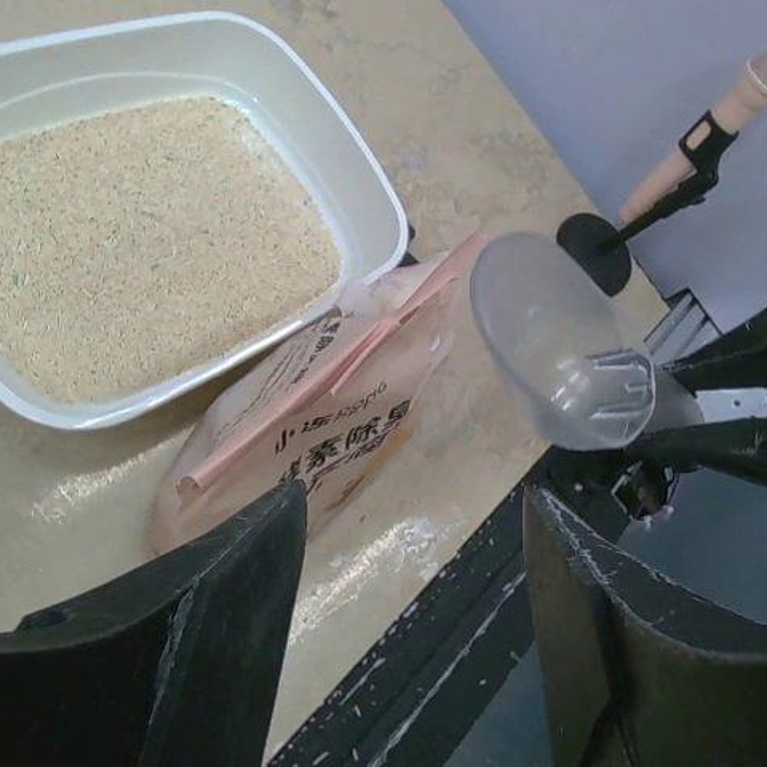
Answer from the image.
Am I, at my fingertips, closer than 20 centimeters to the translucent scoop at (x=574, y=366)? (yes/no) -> Yes
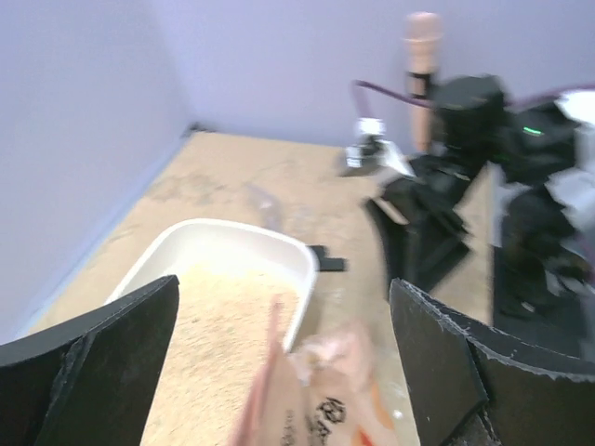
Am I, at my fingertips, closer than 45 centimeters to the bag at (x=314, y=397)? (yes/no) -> Yes
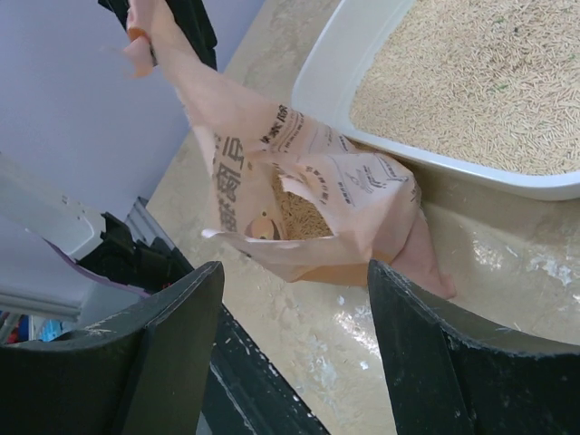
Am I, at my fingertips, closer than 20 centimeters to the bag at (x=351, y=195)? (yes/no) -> Yes
